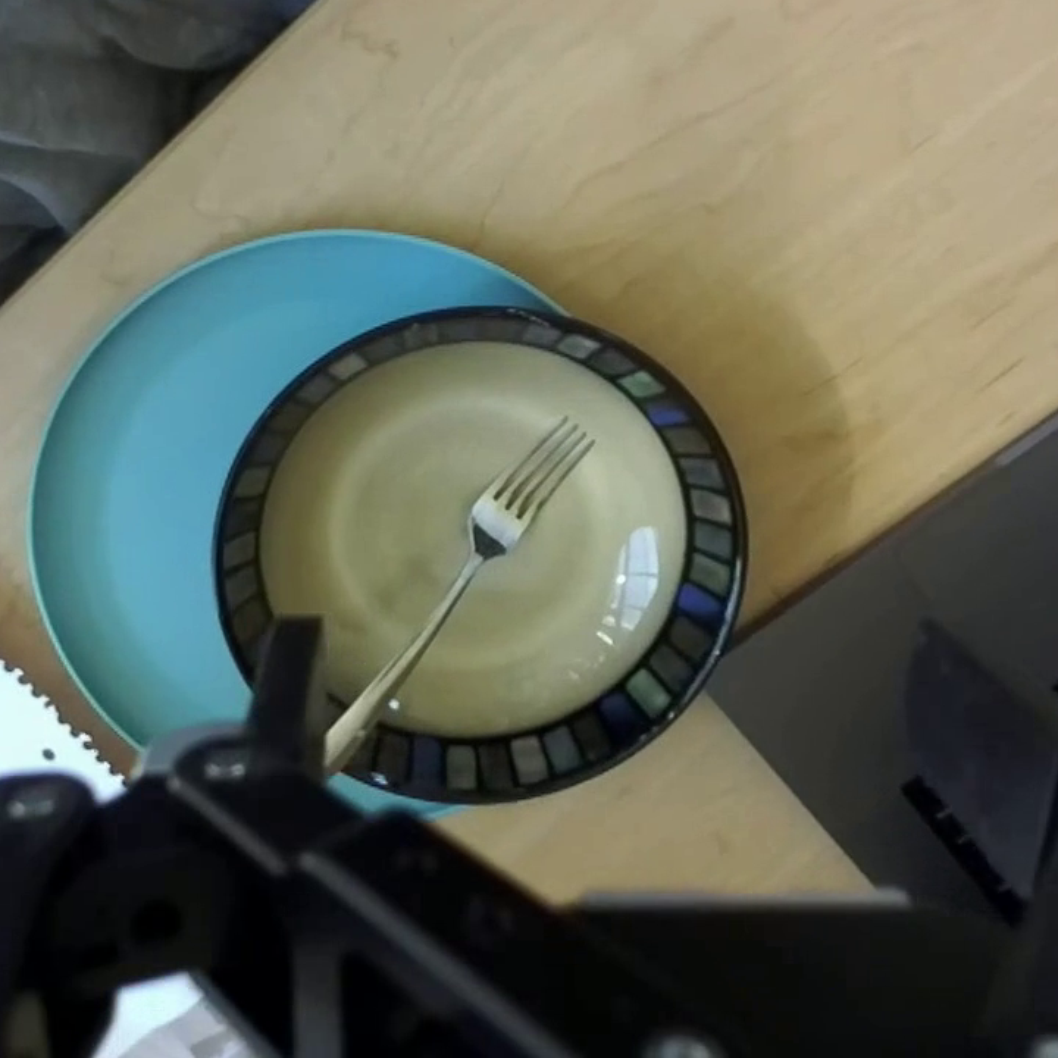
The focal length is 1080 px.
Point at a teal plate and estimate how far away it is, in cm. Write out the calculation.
Position in the image: (127, 441)
Edge pixels: (64, 658), (397, 234)
Apparent size = √((397 − 64)² + (658 − 234)²) = 539 px
True size ≈ 22.2 cm
Depth = focal length × true size / apparent size = 1080 × 22.2 / 539 = 44.5 cm
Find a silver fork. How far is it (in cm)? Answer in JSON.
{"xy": [457, 587], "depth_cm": 44.2}
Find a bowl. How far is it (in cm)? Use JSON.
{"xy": [357, 515], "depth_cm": 43.9}
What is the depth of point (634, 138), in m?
0.406
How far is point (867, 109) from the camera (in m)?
0.404
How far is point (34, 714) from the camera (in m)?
0.463
